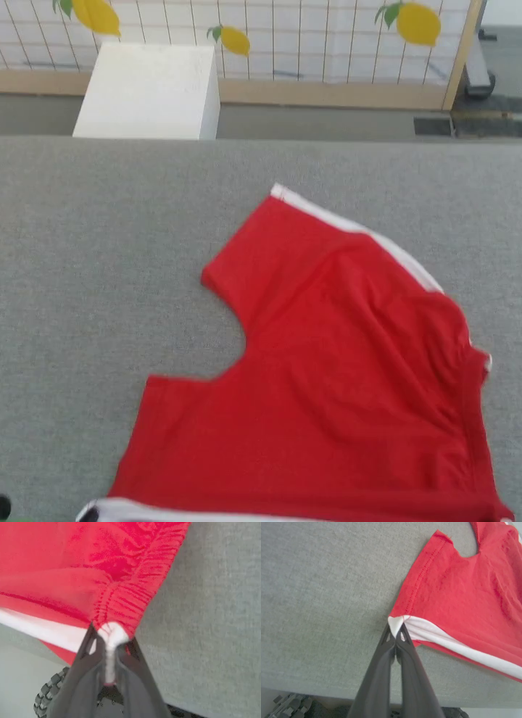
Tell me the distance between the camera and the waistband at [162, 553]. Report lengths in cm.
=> It's roughly 13.6 centimetres from the lens.
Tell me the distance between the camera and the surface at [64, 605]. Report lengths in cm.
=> It's roughly 17.3 centimetres from the lens.
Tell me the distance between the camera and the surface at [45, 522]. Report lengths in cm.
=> It's roughly 20.2 centimetres from the lens.
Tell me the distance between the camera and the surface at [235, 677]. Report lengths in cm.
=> It's roughly 13.1 centimetres from the lens.
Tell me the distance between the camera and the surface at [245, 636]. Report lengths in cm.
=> It's roughly 12.5 centimetres from the lens.
